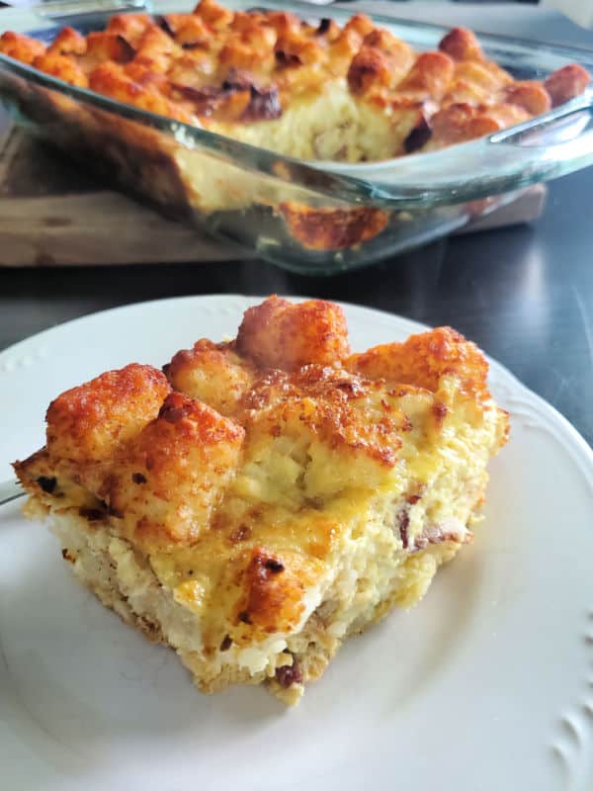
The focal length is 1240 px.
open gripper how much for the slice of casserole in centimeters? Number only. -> 8.0
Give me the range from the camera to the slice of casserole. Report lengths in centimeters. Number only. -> 26.5
